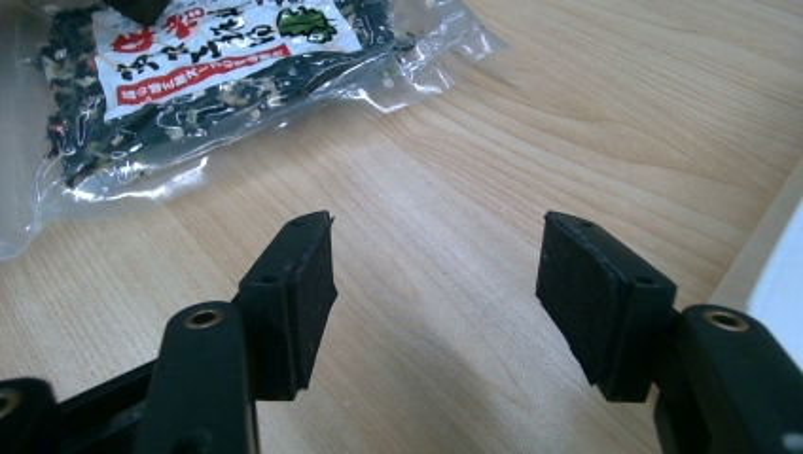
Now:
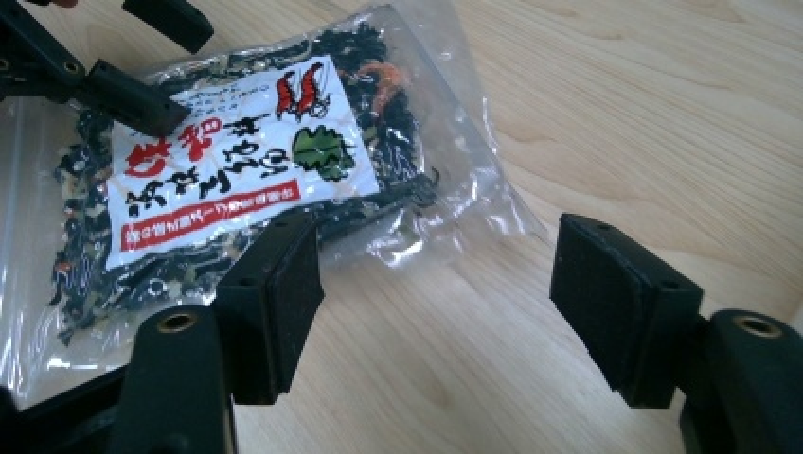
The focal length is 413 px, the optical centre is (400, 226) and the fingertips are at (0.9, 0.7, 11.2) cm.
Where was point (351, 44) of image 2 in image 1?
out of view
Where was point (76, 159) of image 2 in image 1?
[57, 48]
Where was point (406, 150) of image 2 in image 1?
[382, 21]
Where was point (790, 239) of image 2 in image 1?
[759, 156]
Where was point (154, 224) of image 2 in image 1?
[149, 84]
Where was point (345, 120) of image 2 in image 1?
[323, 2]
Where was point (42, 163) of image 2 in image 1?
[21, 53]
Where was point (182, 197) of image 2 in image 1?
[175, 62]
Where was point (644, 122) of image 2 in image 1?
[616, 57]
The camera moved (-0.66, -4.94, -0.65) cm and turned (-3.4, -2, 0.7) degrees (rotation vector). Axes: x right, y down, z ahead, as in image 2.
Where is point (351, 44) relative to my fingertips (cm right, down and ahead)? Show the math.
Same point in image 1: out of view, so can't triangulate
Estimated depth ≈ 23.3 cm
Right of the camera = (x - centre x) · depth / focal length = (351 - 400) · 23.3 / 413 = -2.8 cm
Down from the camera = (y - centre y) · depth / focal length = (44 - 226) · 23.3 / 413 = -10.3 cm
From the fingertips = (right, down, depth) - fingertips = (-2.8, -10.3, 23.3) - (0.9, 0.7, 11.2) = (-3.7, -11.0, 12.1) cm
Would the fingertips close on that exact spot? no
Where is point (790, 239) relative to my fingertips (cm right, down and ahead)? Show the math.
Same point in image 1: (759, 156)
Lens distortion: small
With the camera's turn undone = (759, 156) rotated by (3.4, 2, -0.7) degrees = (789, 123)
Parallax in y = 123 - 239 = -116 px
Pixels from centre = 123 - 226 = -103 px
Depth = (focal length · move down - pixels from centre · move ahead) / parallax = (413 · (-4.94) - (-103) · (-0.65)) / (-116) = (-2040.22 - 66.95) / (-116) = -2107.17 / (-116) = 18.2 cm
Right of the camera = (x - centre x) · depth / focal length = (790 - 400) · 18.2 / 413 = 17.2 cm
Down from the camera = (y - centre y) · depth / focal length = (239 - 226) · 18.2 / 413 = 0.6 cm
From the fingertips = (right, down, depth) - fingertips = (17.2, 0.6, 18.2) - (0.9, 0.7, 11.2) = (16.3, -0.1, 7.0) cm
Would the fingertips close on that exact spot? no
